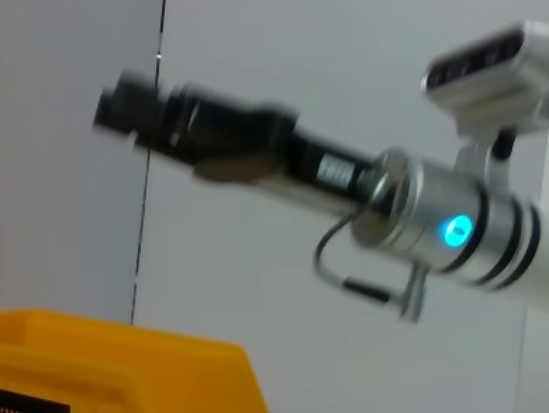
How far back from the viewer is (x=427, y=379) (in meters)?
0.821

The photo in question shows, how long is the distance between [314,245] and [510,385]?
22.8 cm

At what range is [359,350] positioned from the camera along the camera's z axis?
844 mm

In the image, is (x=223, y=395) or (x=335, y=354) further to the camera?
(x=335, y=354)

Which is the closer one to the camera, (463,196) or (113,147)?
(463,196)

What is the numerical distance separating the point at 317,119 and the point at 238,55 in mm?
109

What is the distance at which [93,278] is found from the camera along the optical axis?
0.842 metres

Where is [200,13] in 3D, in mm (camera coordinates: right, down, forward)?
(-78, -202, 912)

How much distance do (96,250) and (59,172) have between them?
0.336 ft

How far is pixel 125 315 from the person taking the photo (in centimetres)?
91.0

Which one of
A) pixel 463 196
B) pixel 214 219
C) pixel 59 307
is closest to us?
pixel 463 196

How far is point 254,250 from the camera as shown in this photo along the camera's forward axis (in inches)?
34.82

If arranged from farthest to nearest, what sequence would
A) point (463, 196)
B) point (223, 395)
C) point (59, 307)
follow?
point (59, 307) > point (223, 395) > point (463, 196)

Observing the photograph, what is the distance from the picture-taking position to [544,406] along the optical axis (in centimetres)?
223.0

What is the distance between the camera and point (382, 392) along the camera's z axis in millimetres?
834

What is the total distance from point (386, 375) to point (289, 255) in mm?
153

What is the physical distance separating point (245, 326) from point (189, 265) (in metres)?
0.089

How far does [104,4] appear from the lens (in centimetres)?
82.0

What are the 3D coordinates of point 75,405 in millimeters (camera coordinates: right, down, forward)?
(-111, 111, 473)

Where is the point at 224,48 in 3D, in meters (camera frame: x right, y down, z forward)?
(-0.052, -0.164, 0.903)

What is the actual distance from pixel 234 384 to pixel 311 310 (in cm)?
29.6

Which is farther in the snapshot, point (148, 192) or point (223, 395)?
point (148, 192)

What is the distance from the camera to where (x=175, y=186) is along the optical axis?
0.913 metres
